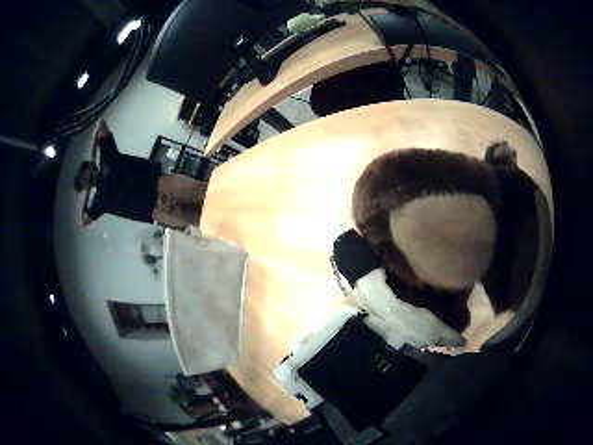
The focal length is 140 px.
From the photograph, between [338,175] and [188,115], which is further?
[188,115]

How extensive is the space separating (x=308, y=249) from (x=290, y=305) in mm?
95

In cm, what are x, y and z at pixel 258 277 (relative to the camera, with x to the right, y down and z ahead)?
(-7.2, 11.3, 25.5)

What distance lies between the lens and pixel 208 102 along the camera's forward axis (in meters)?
1.634

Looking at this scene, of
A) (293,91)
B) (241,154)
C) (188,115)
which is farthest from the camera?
(188,115)

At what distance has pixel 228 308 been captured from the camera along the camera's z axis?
24.4 centimetres

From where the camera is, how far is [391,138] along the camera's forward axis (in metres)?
0.145

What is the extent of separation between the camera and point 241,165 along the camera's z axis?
39.2cm

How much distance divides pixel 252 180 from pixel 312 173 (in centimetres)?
17.4

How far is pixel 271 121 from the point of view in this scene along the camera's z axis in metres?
0.740

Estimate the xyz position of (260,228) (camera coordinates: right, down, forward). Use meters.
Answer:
(-0.071, 0.020, 0.276)

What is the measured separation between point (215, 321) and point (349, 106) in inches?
32.85

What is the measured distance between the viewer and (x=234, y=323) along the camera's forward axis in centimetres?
25.1

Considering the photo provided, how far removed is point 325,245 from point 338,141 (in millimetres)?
159

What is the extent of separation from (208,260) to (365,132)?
32.9cm

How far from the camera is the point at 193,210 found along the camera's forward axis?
0.941 m

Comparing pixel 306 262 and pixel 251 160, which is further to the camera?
pixel 251 160

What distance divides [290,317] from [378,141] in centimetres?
29.0

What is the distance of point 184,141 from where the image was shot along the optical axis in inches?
76.28

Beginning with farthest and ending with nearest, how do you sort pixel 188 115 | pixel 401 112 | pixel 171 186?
pixel 188 115, pixel 171 186, pixel 401 112

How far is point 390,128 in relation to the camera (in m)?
0.146

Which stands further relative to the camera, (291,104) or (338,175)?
(291,104)

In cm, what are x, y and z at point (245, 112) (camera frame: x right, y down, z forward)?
(-13.7, -29.3, 31.1)
